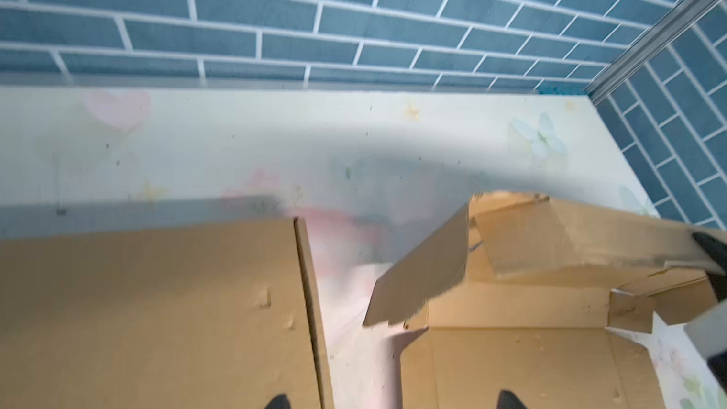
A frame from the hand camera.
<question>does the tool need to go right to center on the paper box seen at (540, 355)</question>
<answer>yes</answer>
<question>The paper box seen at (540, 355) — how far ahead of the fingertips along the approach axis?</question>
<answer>about 20.8 centimeters</answer>
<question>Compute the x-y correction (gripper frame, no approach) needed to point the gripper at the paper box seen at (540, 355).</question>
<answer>17.9 centimeters right, 21.3 centimeters down</answer>
